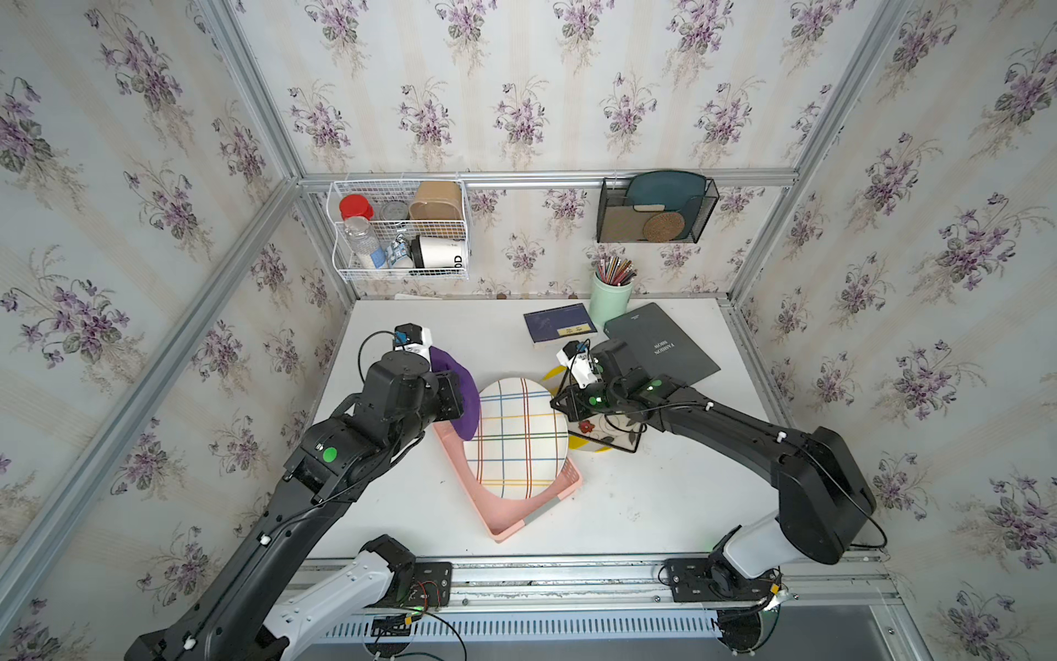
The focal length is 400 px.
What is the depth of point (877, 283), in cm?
79.1
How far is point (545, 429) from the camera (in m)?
0.841
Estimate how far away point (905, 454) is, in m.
0.729
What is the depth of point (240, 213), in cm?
80.6
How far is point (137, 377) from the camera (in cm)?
58.4
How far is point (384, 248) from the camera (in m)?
0.953
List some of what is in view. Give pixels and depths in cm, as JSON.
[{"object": "round cork coaster", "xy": [661, 227], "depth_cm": 99.6}]
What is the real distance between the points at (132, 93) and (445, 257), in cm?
55.1
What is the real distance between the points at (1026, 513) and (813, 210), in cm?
66.8
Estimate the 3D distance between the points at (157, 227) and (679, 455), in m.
1.054
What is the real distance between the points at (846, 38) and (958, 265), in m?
0.483
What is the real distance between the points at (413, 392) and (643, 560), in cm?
60.4
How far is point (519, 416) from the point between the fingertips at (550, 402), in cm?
7.9
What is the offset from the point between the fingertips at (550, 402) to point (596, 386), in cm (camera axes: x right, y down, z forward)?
8.0, -4.5, -9.9
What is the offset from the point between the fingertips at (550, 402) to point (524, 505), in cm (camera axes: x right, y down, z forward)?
-5.2, 20.8, -1.4
